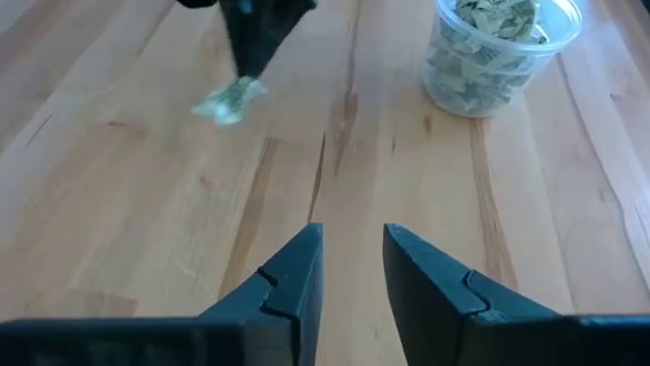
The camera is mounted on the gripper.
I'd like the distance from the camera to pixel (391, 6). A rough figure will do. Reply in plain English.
From where the picture was taken, pixel (391, 6) is about 40 centimetres away.
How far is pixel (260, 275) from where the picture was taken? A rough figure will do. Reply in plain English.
The depth at pixel (260, 275) is 7 centimetres.
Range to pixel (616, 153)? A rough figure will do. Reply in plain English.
Seen from the camera, pixel (616, 153) lies at a depth of 31 centimetres.
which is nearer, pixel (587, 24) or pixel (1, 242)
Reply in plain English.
Between pixel (587, 24) and pixel (1, 242), the lens is nearest to pixel (1, 242).
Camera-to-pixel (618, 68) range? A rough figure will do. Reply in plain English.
Pixel (618, 68) is at a depth of 38 centimetres.
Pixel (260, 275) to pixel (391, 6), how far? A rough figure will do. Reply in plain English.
The actual distance between pixel (260, 275) and pixel (391, 6) is close to 40 centimetres.
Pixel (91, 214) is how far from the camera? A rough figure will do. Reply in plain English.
The z-distance from the camera to pixel (91, 214) is 24 centimetres.
